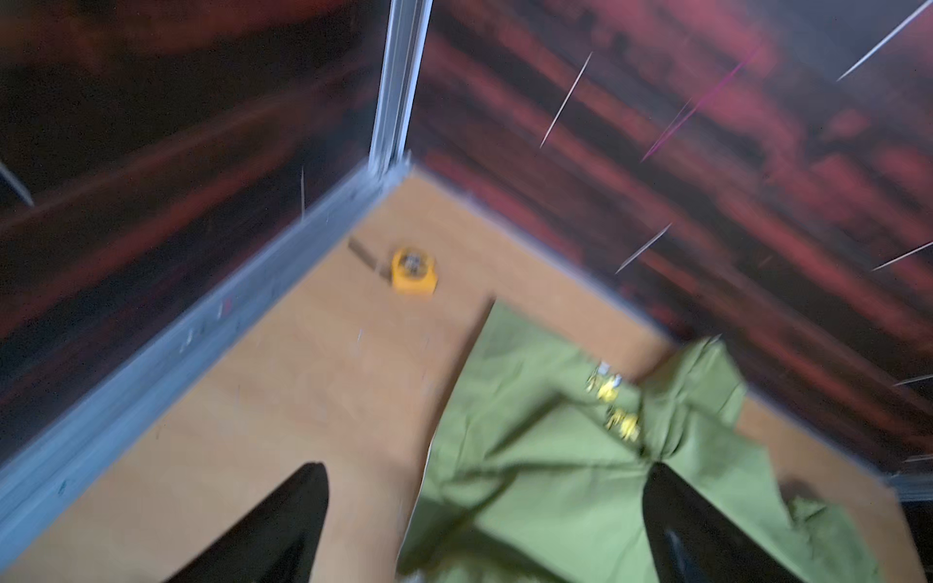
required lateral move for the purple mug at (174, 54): not in frame
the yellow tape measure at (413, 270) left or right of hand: left
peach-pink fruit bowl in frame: no
